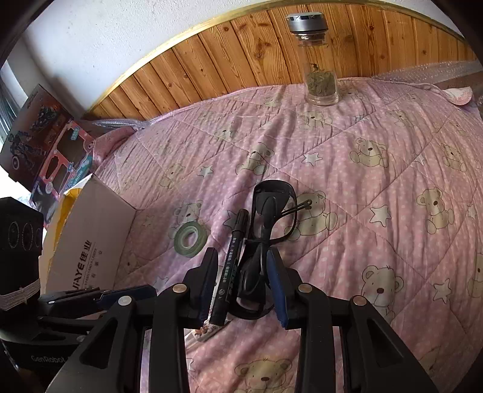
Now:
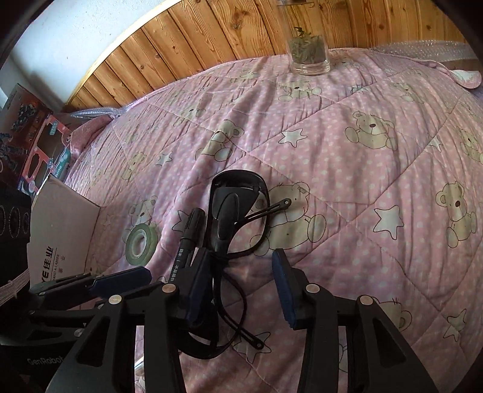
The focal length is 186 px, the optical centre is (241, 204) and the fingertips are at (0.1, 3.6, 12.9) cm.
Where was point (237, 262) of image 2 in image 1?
[275, 246]
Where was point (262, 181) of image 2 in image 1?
[291, 188]
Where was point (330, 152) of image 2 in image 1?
[339, 170]
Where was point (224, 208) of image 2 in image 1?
[266, 207]
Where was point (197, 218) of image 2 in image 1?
[243, 216]
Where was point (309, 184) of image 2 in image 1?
[325, 192]
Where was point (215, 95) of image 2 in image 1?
[244, 119]
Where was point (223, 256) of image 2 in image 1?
[267, 241]
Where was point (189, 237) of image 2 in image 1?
[239, 230]
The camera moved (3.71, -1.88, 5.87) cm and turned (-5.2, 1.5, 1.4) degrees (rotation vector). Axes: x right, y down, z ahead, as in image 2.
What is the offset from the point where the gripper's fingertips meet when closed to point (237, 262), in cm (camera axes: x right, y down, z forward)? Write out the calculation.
Match in image 1: (275, 246)
Lens distortion: small
Without the rotation = (275, 246) rotated by (5.2, -1.5, -1.4) degrees = (270, 228)
Shift in y = 228 - 262 = -34 px
Pixels from centre = 228 - 204 = 24 px
Depth = (focal length * move down - pixels from centre * move ahead) / shift = (186 * (-1.88) - 24 * 5.87) / (-34) = (-349.68 - 140.88) / (-34) = -490.56 / (-34) = 14.4 cm
Right of the camera = (x - centre x) * depth / focal length = (237 - 241) * 14.4 / 186 = -0.3 cm
Down from the camera = (y - centre y) * depth / focal length = (262 - 204) * 14.4 / 186 = 4.5 cm
From the fingertips = (right, down, depth) - fingertips = (-0.3, 4.5, 14.4) - (0.1, 3.6, 12.9) = (-0.4, 0.9, 1.5) cm
Between the fingers? maybe
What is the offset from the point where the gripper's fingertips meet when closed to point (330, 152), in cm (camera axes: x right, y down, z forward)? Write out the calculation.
Match in image 1: (339, 170)
Lens distortion: too large to triangulate
Depth by eye: about 15.1 cm
Right of the camera: about 8.1 cm
Down from the camera: about -4.8 cm
From the fingertips = (right, down, depth) - fingertips = (8.1, -4.8, 15.1) - (0.1, 3.6, 12.9) = (8.0, -8.4, 2.2) cm
Between the fingers? no
